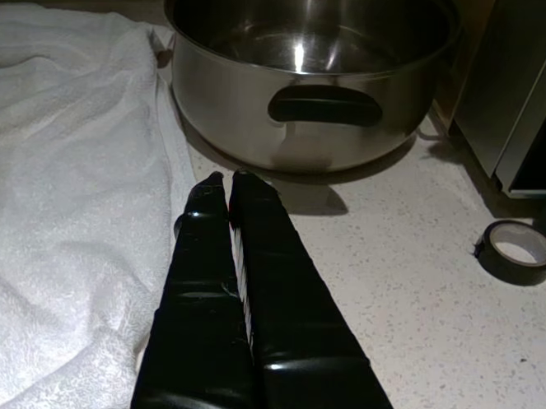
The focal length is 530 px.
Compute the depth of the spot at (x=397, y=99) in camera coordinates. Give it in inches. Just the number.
16.3
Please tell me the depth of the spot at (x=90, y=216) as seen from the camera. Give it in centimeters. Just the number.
39.5
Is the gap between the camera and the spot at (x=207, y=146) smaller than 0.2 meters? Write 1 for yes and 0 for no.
0
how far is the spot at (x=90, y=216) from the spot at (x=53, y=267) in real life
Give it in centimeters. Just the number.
5.5
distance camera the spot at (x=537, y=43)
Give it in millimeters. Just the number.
397
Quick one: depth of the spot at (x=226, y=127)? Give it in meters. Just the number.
0.435
